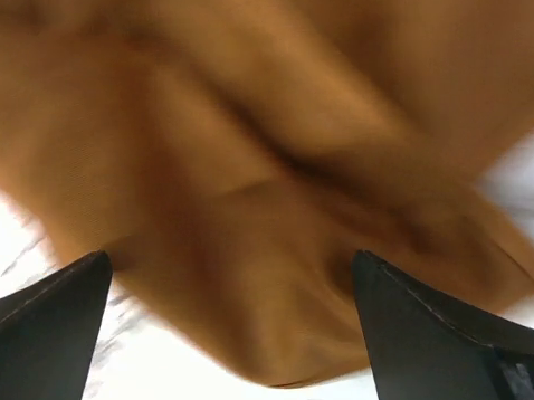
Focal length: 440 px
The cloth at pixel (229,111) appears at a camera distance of 16.7 cm.
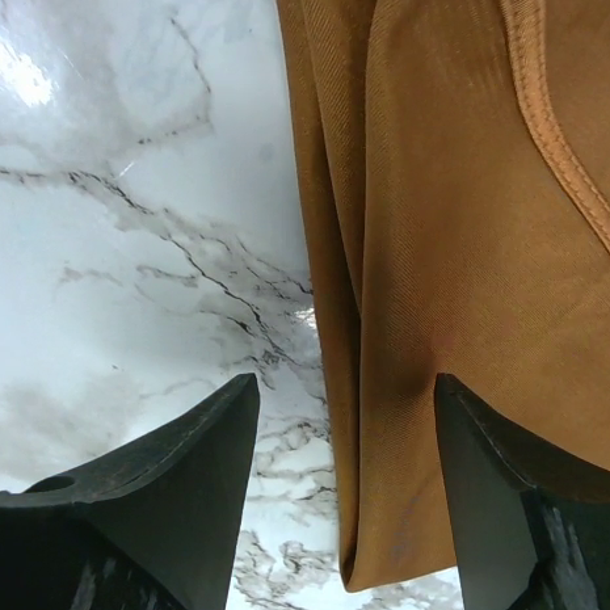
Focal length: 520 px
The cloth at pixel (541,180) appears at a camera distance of 14.4 cm.
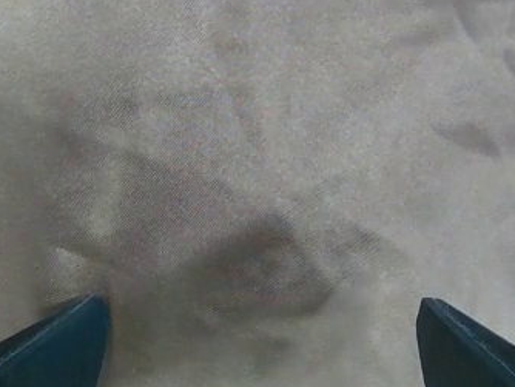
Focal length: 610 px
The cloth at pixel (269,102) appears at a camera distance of 15.2 cm.
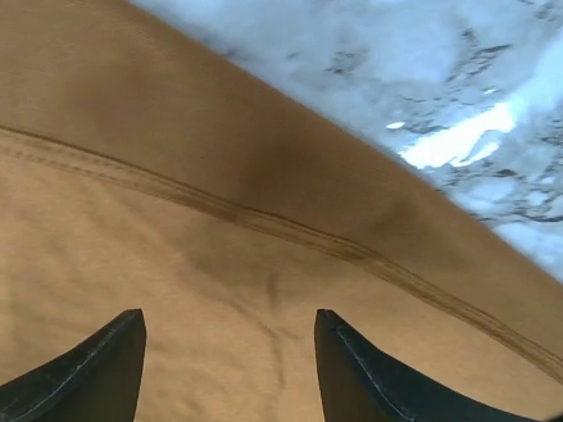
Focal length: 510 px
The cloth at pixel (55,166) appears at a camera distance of 16.0 cm.
